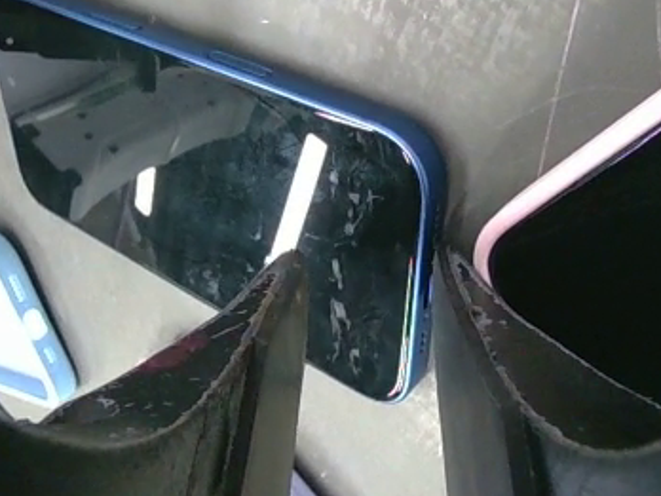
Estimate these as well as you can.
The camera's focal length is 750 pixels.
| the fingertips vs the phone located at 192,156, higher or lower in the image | lower |
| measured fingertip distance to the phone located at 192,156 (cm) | 6 |
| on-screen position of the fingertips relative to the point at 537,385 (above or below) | above |
